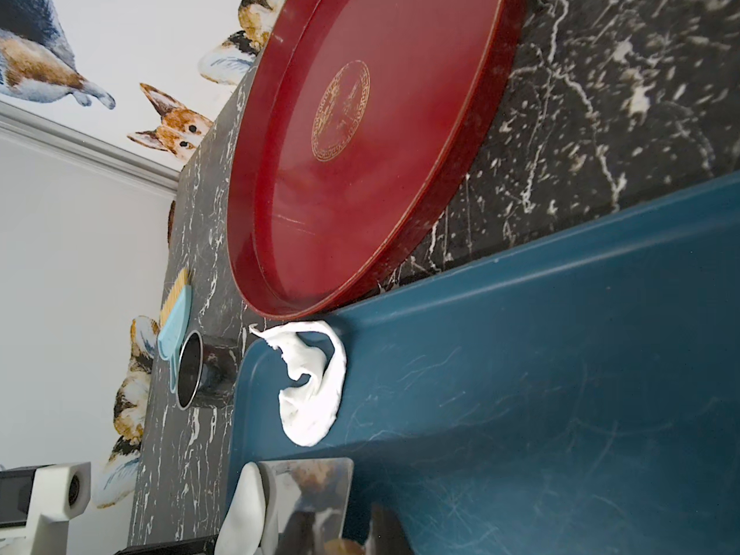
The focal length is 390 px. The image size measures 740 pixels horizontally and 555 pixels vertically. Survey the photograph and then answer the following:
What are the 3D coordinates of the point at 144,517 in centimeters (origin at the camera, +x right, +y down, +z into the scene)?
(-30.2, 29.9, 48.3)

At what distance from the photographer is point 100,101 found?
0.620 metres

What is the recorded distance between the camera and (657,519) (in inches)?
4.42

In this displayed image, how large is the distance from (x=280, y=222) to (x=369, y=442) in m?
0.211

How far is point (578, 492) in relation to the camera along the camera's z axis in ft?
0.420

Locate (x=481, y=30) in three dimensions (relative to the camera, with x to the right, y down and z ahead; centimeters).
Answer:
(5.6, -11.8, 21.5)

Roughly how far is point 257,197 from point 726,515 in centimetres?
39.0

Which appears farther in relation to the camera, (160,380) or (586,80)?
(160,380)

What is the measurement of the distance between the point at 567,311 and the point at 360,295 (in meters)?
0.122

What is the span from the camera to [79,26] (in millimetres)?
509

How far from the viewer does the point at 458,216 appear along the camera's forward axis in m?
0.203

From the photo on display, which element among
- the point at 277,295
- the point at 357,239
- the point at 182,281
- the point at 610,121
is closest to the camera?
the point at 610,121

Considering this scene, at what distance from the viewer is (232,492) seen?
11.97 inches

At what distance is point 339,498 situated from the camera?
0.198m

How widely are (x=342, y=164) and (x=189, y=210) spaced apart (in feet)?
1.413

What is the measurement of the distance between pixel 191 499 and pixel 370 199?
34.4 cm

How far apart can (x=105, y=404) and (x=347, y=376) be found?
0.604 m

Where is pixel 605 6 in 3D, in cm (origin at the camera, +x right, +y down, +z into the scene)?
(9.4, -10.1, 17.2)

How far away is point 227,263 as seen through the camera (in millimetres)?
447

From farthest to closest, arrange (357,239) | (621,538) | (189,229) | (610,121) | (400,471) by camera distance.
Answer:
(189,229) → (357,239) → (400,471) → (610,121) → (621,538)

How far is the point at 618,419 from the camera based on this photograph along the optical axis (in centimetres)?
12.6

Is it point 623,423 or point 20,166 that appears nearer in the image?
point 623,423
